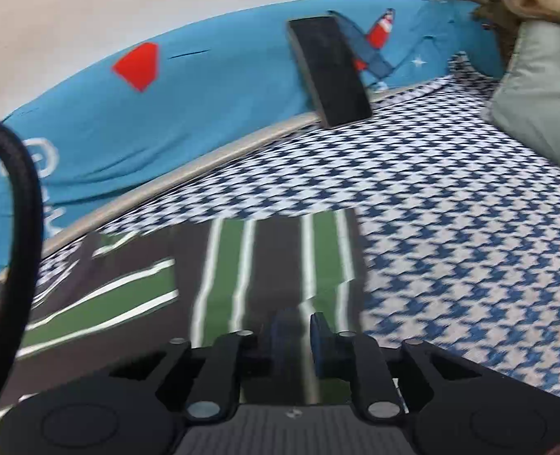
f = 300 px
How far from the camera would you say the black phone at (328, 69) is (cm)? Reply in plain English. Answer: The black phone at (328, 69) sits 36.9 centimeters from the camera.
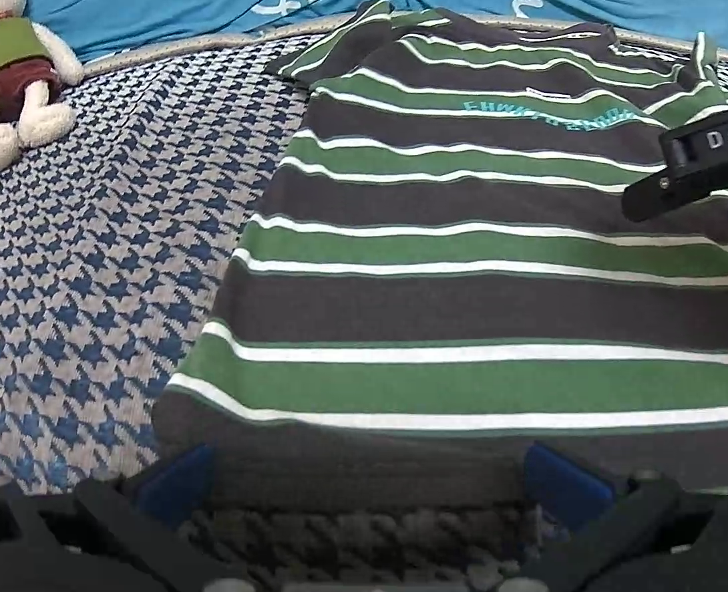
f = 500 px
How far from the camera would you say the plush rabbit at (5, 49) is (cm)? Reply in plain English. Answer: The plush rabbit at (5, 49) sits 40.2 centimeters from the camera.
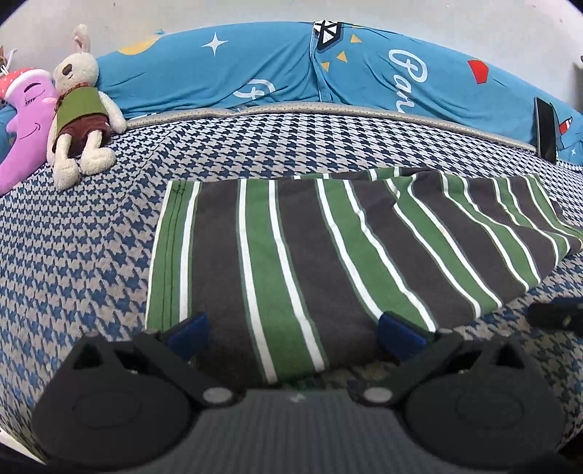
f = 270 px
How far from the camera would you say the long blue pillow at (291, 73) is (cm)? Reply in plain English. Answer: The long blue pillow at (291, 73) sits 41.3 centimeters from the camera.
